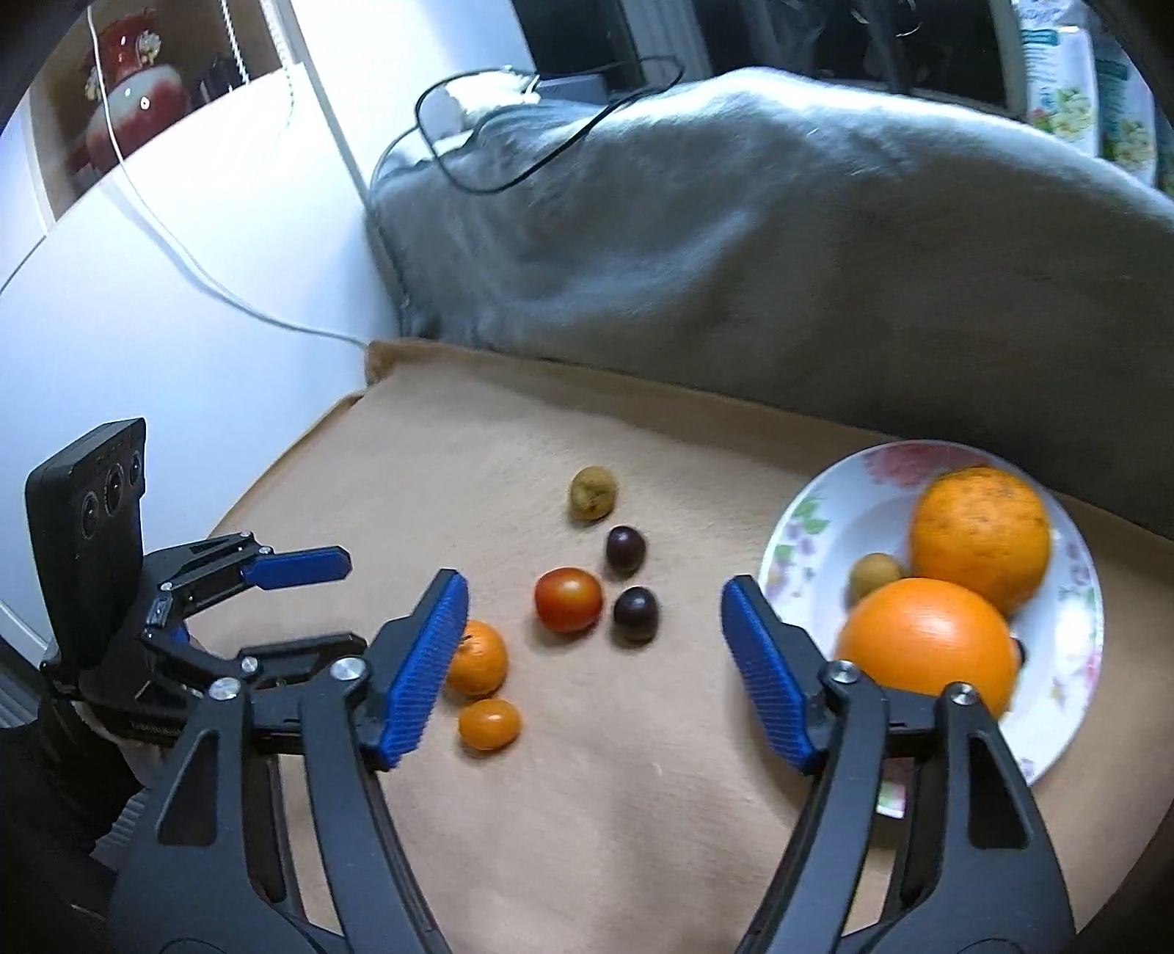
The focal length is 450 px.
Q1. If this photo were mirrored left-to-right, would the tomato at (569, 597) then appear to the left of the smooth orange at (923, 637)?
A1. no

Q2. Turning the photo upside down by flipping it top to bottom, on which side would the smooth orange at (923, 637) appear, right or left?
A2. right

